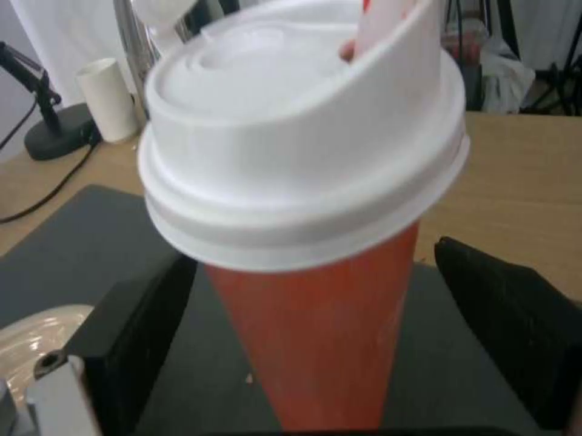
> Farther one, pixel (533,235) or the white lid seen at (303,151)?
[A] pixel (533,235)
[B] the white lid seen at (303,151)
A
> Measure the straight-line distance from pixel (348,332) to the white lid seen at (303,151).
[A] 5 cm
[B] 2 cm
A
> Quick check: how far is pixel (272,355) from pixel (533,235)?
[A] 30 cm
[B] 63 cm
A
